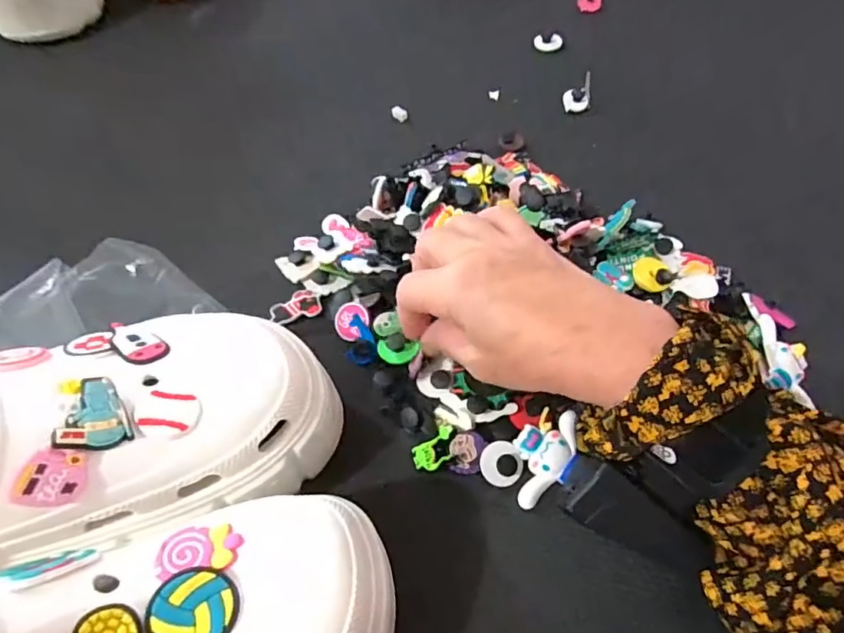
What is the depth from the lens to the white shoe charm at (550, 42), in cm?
49.9
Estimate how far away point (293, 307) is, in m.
0.34
